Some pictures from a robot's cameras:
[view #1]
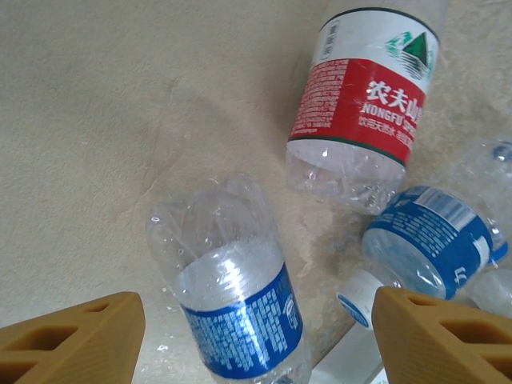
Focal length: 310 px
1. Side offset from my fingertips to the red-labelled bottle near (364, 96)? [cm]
Right: 4.8 cm
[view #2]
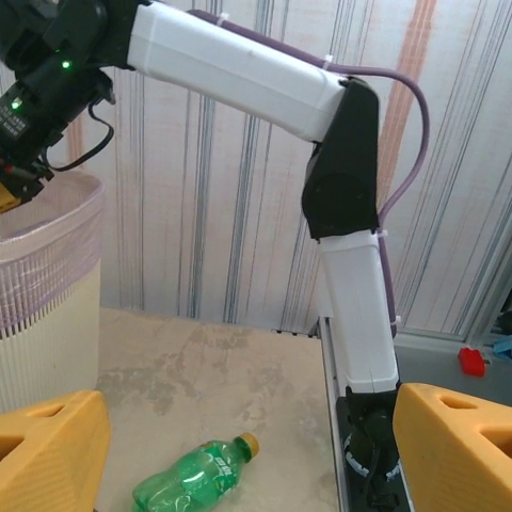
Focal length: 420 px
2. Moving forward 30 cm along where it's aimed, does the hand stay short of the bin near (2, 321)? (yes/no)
No
